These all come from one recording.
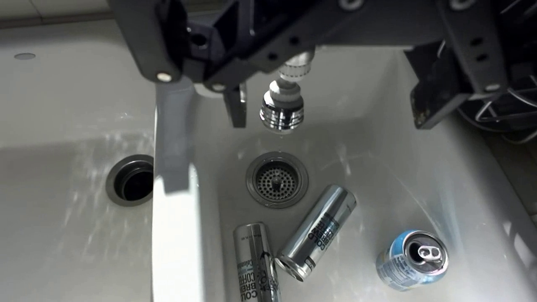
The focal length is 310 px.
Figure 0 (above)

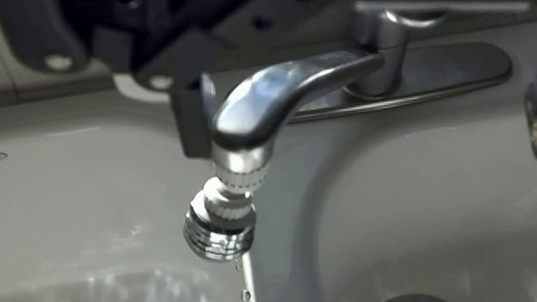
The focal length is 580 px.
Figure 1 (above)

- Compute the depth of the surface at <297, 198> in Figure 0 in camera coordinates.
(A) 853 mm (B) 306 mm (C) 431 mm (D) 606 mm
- C
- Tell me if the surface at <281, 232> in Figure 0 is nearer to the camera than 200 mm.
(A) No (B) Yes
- A
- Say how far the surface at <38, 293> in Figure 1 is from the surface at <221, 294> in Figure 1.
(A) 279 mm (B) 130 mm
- B
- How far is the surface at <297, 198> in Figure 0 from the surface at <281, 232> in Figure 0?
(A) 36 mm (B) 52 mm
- B
